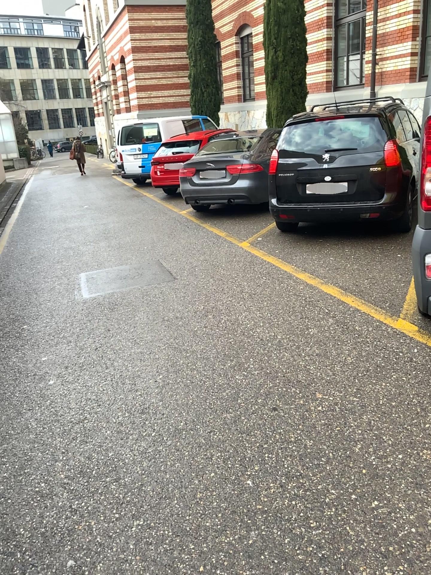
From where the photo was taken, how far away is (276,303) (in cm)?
423

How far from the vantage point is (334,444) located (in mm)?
2367

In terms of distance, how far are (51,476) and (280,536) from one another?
1170mm

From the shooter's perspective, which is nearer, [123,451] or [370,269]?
[123,451]

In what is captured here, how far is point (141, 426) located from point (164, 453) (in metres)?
0.29

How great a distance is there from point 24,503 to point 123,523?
0.52 m

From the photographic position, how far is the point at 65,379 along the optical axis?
10.8 feet

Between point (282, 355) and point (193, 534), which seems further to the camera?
point (282, 355)

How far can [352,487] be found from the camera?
2.09 meters

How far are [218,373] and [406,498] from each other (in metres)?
1.44

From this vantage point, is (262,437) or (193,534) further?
(262,437)

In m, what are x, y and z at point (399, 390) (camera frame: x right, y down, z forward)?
(1.06, 0.63, 2.75)

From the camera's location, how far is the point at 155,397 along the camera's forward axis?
295 cm

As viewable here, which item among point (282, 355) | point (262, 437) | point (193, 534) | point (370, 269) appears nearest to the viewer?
point (193, 534)

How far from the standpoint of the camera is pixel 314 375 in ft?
9.91

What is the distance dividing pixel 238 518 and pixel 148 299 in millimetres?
2934

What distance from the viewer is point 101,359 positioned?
11.6 feet

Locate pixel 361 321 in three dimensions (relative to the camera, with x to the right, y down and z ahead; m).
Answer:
(1.14, 0.31, 3.72)

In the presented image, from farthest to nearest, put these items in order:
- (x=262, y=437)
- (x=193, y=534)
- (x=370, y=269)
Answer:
(x=370, y=269) > (x=262, y=437) > (x=193, y=534)

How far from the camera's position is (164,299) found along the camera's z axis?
15.3ft

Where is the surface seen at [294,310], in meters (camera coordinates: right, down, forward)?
(0.67, 0.24, 4.05)

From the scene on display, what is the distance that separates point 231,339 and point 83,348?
1.17m

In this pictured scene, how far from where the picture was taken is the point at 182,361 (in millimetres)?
3383
